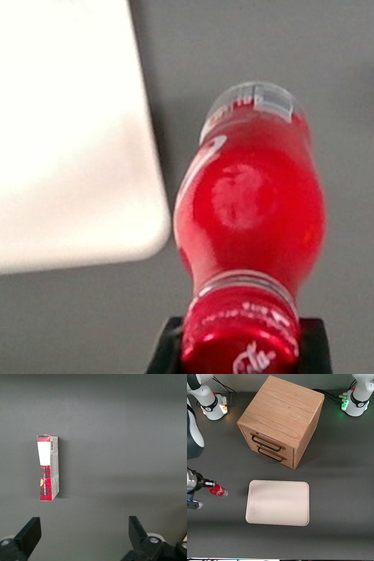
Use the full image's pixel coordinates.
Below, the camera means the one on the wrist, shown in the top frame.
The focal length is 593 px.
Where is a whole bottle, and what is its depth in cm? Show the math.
Pixel: (250, 209)
Endpoints: (179, 250), (319, 250)
Apparent size = 319 - 179 = 140 px
Actual size ≈ 4.3 cm
Depth = focal length * actual size / apparent size = 593 * 4.3 / 140 = 18.2 cm
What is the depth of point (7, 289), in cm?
49.0
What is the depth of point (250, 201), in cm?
17.4
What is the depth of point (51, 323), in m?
0.50
